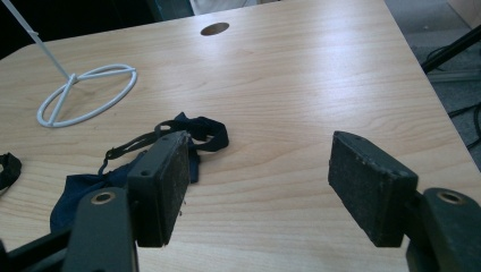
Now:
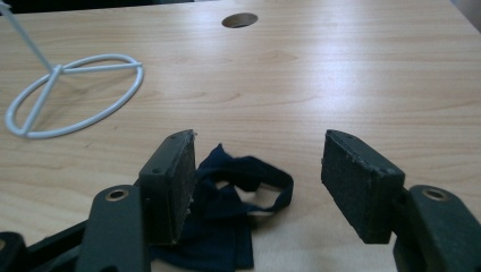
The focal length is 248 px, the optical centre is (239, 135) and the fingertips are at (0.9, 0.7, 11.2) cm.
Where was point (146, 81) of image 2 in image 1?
[139, 81]
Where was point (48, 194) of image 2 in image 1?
[68, 159]
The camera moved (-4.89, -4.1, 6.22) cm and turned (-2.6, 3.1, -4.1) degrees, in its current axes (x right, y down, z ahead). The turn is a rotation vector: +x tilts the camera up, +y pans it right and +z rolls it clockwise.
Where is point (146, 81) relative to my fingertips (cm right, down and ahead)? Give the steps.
Match in image 1: (139, 81)
Lens distortion: small
With the camera's turn undone = (139, 81) rotated by (2.6, -3.1, 4.1) degrees = (126, 60)
Shift in y = 60 - 81 = -21 px
Pixels from centre = 60 - 135 = -75 px
Depth = (focal length * move down - pixels from centre * move ahead) / shift = (248 * (-4.1) - (-75) * 6.22) / (-21) = (-1016.8 - (-466.5)) / (-21) = -550.3 / (-21) = 26.2 cm
Right of the camera ~ -9.9 cm
Down from the camera ~ -5.9 cm
Offset = (right, down, depth) - fingertips = (-9.9, -5.9, 26.2) - (0.9, 0.7, 11.2) = (-10.8, -6.6, 15.0) cm
Between the fingers? no
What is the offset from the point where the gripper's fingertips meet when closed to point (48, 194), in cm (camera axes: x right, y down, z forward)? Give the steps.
Match in image 1: (68, 159)
Lens distortion: small
With the camera's turn undone = (68, 159) rotated by (2.6, -3.1, 4.1) degrees = (47, 135)
Shift in y = 135 - 194 = -59 px
Pixels from centre = 135 - 135 = 0 px
Depth = (focal length * move down - pixels from centre * move ahead) / shift = (248 * (-4.1) - 0 * 6.22) / (-59) = (-1016.8 - 0) / (-59) = -1016.8 / (-59) = 17.2 cm
Right of the camera ~ -13.5 cm
Down from the camera ~ 4.2 cm
Offset = (right, down, depth) - fingertips = (-13.5, 4.2, 17.2) - (0.9, 0.7, 11.2) = (-14.4, 3.5, 6.0) cm
Between the fingers? no
